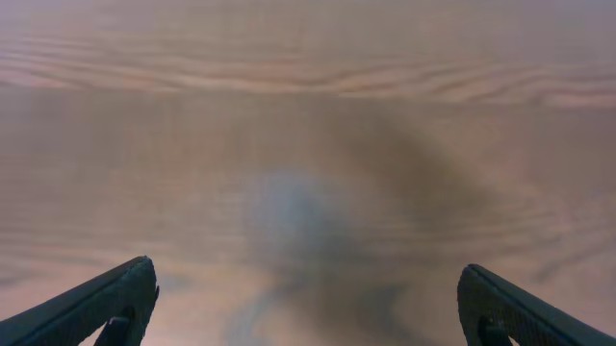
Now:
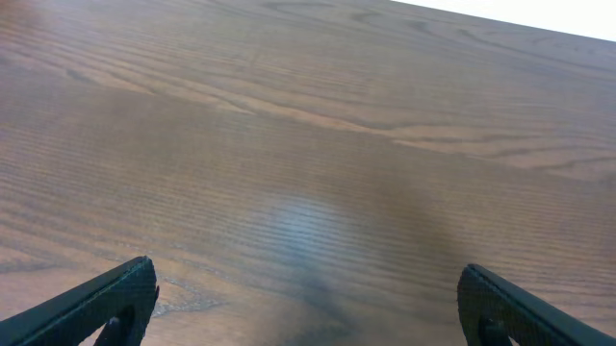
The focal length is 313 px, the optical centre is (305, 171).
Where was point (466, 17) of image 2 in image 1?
out of view
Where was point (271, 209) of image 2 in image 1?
[217, 186]
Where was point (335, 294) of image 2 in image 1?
[285, 254]
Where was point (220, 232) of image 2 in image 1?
[171, 217]
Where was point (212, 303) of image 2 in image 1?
[173, 283]
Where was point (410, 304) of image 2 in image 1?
[354, 250]
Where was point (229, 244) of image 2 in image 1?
[181, 227]
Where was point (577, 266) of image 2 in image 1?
[504, 188]
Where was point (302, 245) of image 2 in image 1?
[250, 215]
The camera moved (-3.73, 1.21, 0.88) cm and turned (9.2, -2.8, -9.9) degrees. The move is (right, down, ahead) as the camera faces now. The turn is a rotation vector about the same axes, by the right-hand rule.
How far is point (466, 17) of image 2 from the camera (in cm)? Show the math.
Match in image 1: out of view, so can't triangulate
Depth by eye ≈ 50.7 cm
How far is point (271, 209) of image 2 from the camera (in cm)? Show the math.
Match in image 1: (217, 186)
Lens distortion: small
With the camera's turn undone = (217, 186) rotated by (-9.2, 2.8, 9.9) degrees = (226, 222)
Disparity in x = 226 − 271 = -45 px
Pixels from centre = 226 − 305 = -79 px
Depth = (focal length × move right − pixels from centre × move ahead) / disparity = (313 × (-3.73) − (-79) × 0.88) / (-45) = (-1167.49 − (-69.52)) / (-45) = -1097.97 / (-45) = 24.4 cm
